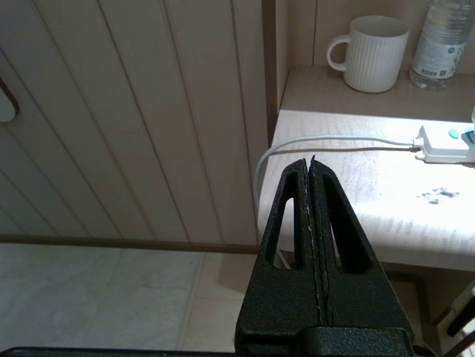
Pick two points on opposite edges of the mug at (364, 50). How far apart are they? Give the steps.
True span ≈ 11.7 cm
Opposite edges: (330, 42), (401, 60)
Span in the image = sqrt((401 - 330)^2 + (60 - 42)^2) = 73 px
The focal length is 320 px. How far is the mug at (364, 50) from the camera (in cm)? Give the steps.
Distance from the camera = focal length * true span / span in the image = 320 * 11.7 / 73 = 51.3 cm
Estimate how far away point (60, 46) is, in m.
0.699
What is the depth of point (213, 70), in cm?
70.9
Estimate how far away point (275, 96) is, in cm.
48.8
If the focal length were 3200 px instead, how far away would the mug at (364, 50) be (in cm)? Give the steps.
Distance from the camera = focal length * true span / span in the image = 3200 * 11.7 / 73 = 512.9 cm
